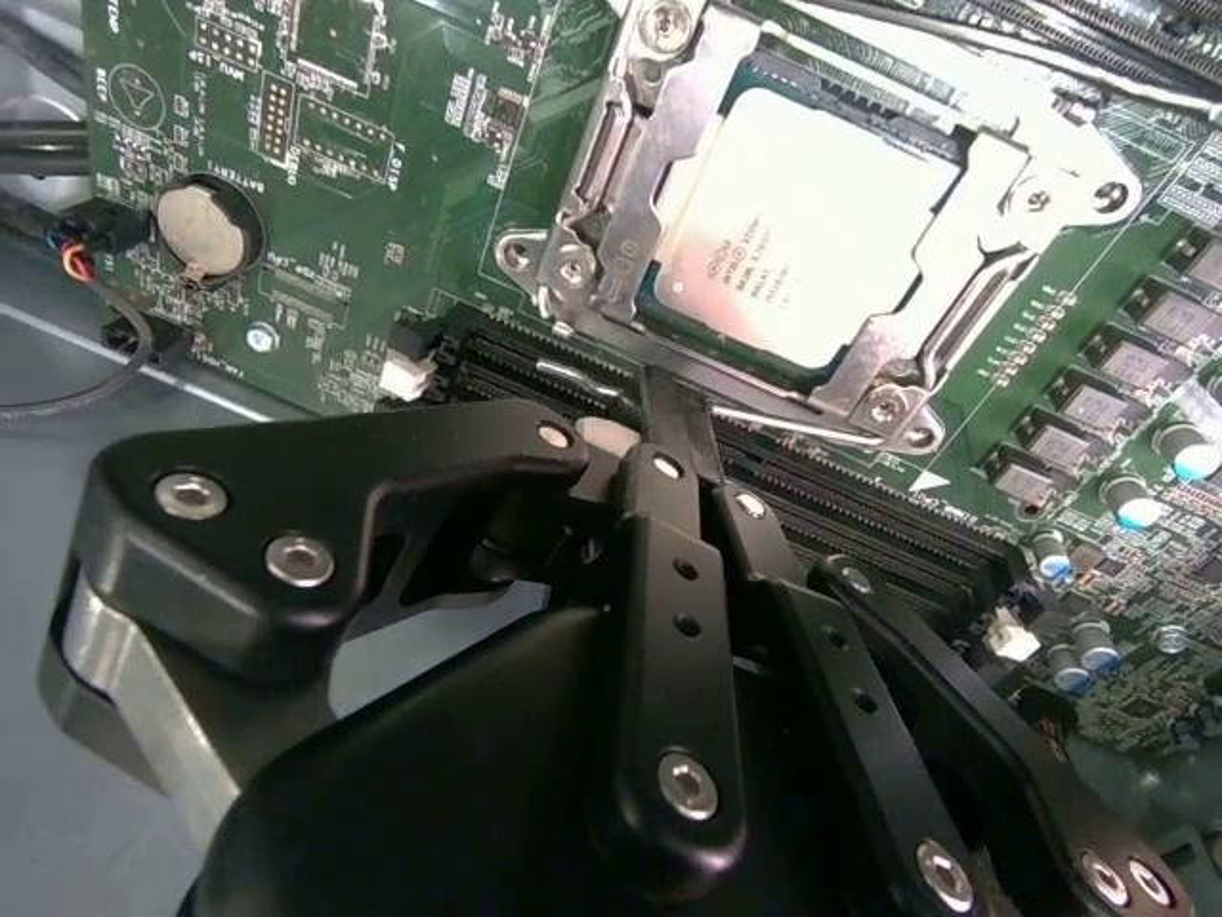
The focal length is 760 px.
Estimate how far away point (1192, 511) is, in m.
0.16
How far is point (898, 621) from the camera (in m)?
0.11
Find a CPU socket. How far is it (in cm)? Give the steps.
Position in the image: (791, 228)
Edges: (596, 103), (998, 306)
Apparent span = sqrt((998 - 596)^2 + (306 - 103)^2) = 450 px
True span: about 8.4 cm
Depth = focal length * true span / apparent span = 760 * 8.4 / 450 = 14.2 cm
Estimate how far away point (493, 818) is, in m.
0.06
